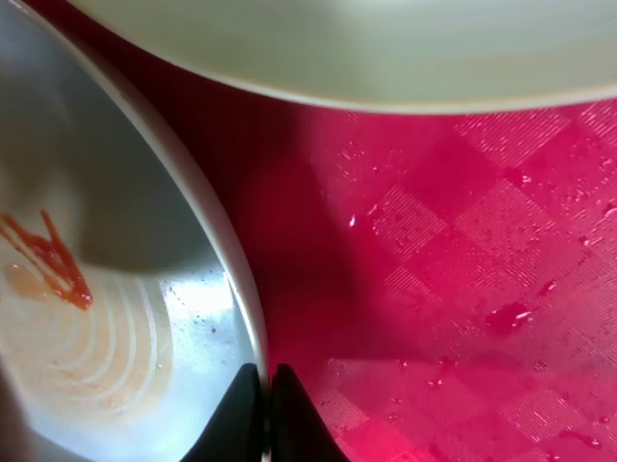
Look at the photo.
**Question:** What's the 3D distance the point at (523, 171) to the point at (162, 154)?
**Answer:** 7.0 cm

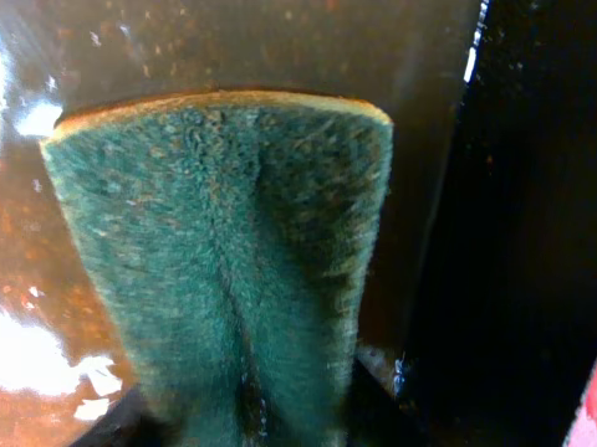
**Question:** What's the 3D distance the point at (476, 29) to the point at (289, 209)?
**Answer:** 5.8 cm

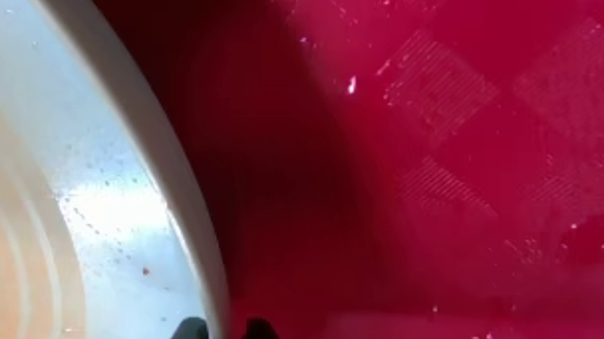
**Question:** What's the 3D distance the point at (571, 94) to the point at (148, 284)?
**Answer:** 6.7 cm

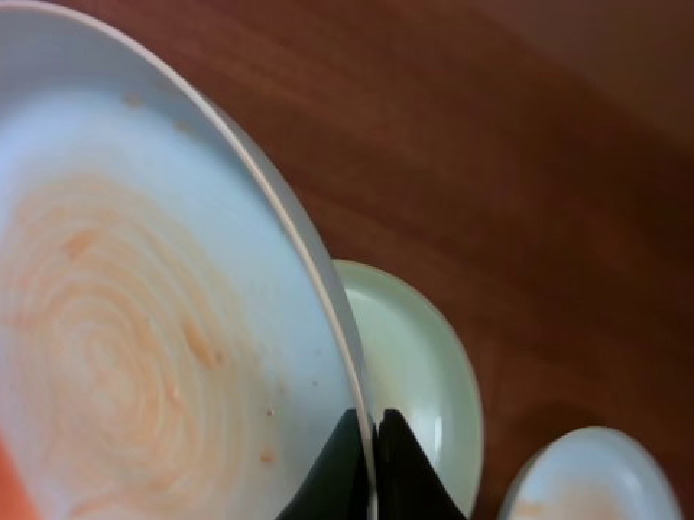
**Question:** What's the 3D distance the point at (328, 343) to the point at (237, 253)?
**Answer:** 3.1 cm

